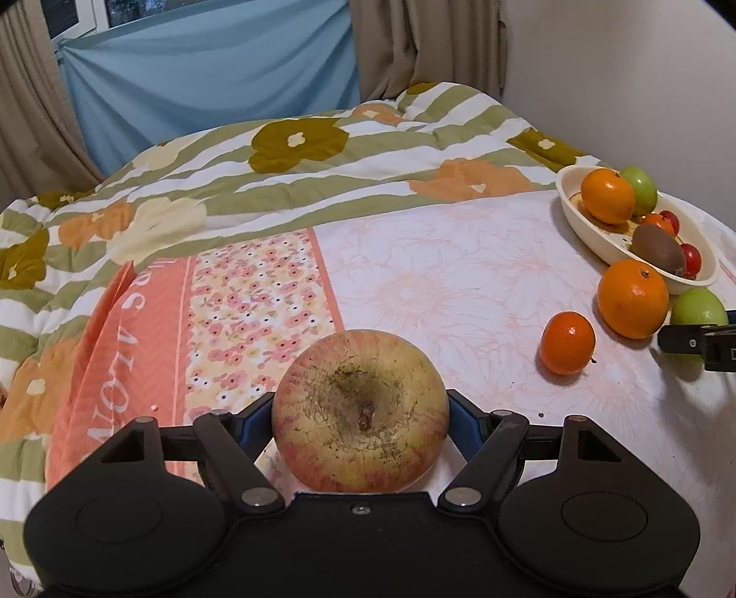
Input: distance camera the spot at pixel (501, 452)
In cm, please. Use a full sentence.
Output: Along the camera's viewing axis, the spot at pixel (501, 452) is 7.7 cm out.
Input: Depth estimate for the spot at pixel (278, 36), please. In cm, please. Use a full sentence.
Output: From the viewpoint of this photo, the spot at pixel (278, 36) is 102.5 cm away.
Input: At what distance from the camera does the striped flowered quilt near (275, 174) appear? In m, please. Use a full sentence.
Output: Relative to the camera, the striped flowered quilt near (275, 174) sits at a depth of 0.757 m.
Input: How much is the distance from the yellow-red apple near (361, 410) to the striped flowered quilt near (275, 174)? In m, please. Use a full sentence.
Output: The Euclidean distance from the yellow-red apple near (361, 410) to the striped flowered quilt near (275, 174) measures 0.754 m.
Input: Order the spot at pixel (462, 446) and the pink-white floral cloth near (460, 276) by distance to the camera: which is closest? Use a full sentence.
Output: Of the pink-white floral cloth near (460, 276) and the spot at pixel (462, 446), the one nearer the lens is the spot at pixel (462, 446).
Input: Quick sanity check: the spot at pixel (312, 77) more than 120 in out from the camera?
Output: No
